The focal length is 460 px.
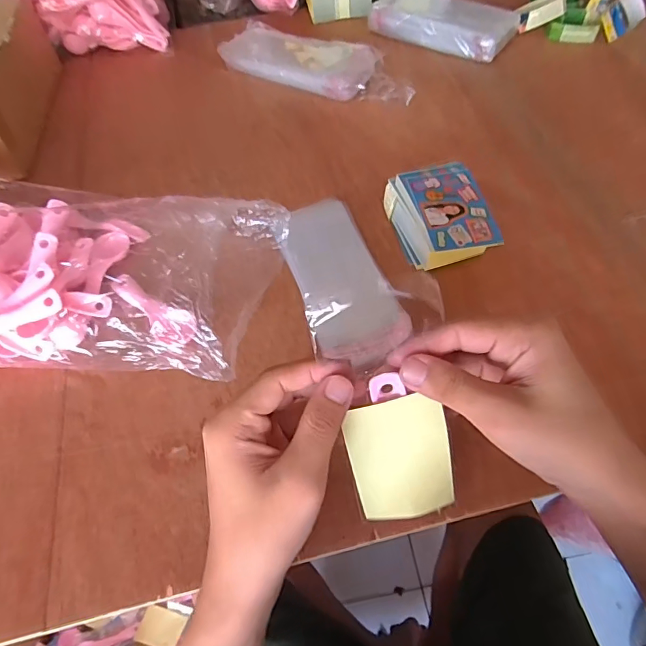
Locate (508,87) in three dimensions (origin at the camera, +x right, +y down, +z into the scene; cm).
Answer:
(24.8, -31.4, 60.8)

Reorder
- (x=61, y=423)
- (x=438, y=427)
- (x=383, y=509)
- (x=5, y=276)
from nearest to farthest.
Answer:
(x=438, y=427) < (x=383, y=509) < (x=61, y=423) < (x=5, y=276)

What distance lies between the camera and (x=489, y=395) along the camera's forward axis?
0.235 meters

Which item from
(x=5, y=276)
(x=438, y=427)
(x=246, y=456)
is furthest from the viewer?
(x=5, y=276)

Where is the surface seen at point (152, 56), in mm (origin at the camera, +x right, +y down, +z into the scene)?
(-272, -424, 725)

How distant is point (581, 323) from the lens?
15.99 inches

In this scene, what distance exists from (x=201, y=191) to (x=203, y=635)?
43.7 centimetres

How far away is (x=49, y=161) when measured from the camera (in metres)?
0.567

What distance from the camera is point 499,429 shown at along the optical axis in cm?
23.5

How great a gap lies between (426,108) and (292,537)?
1.820 ft

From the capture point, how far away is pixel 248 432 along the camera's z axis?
0.241 m

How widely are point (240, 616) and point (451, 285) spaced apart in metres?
0.317

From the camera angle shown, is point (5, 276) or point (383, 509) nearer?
point (383, 509)

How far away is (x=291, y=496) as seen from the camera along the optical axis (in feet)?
0.741

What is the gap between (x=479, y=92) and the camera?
60.9 cm

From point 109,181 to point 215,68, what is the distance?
10.52 inches

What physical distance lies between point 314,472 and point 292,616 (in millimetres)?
373

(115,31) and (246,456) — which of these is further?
(115,31)

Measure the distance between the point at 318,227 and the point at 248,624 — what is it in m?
0.359

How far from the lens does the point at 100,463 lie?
0.354 m

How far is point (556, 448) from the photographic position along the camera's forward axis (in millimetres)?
226

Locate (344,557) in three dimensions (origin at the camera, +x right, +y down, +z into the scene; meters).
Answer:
(0.054, 0.592, 1.151)

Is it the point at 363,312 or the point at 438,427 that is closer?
the point at 438,427
